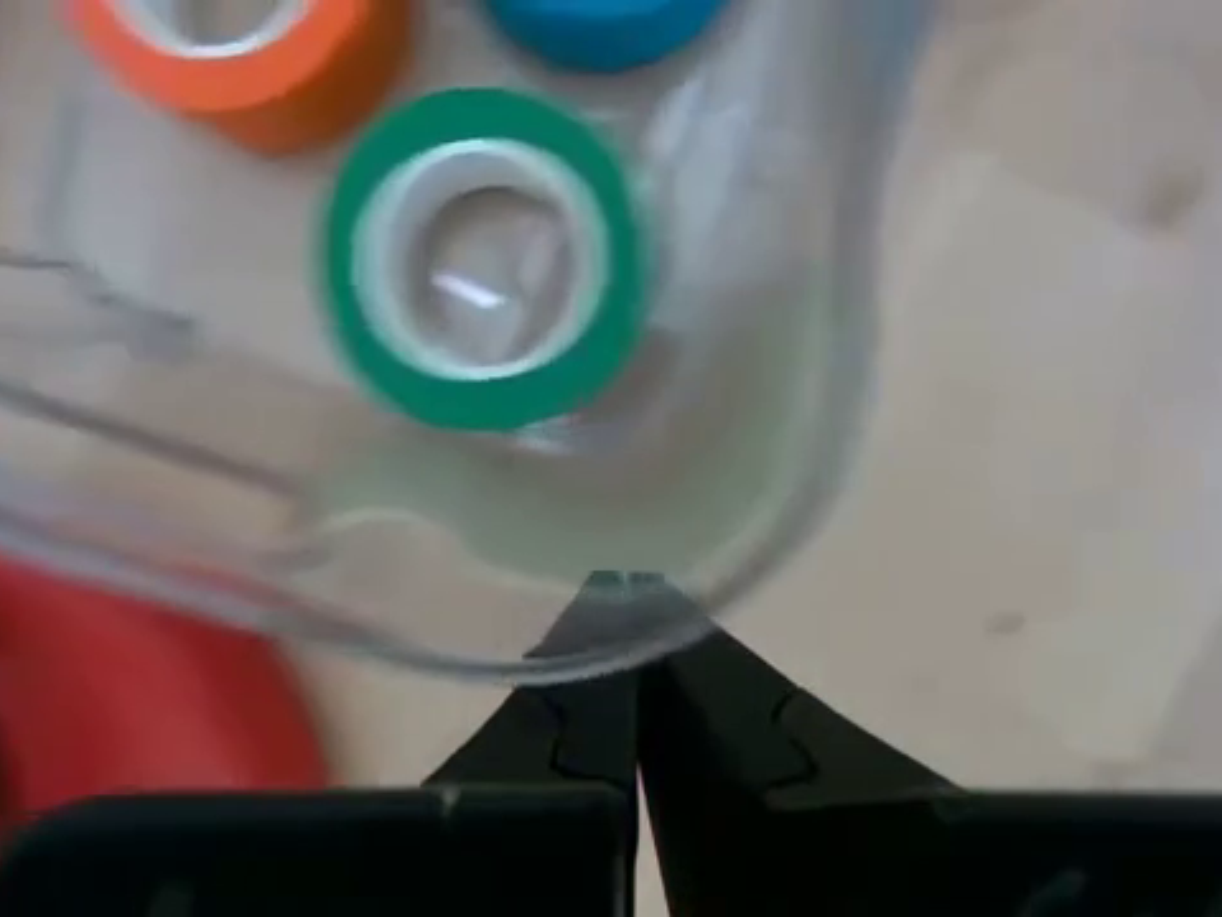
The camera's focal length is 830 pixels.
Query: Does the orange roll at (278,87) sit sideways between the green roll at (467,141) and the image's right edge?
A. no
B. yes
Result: A
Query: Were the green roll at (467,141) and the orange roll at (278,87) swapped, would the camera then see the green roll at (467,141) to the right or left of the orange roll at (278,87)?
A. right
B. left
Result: B
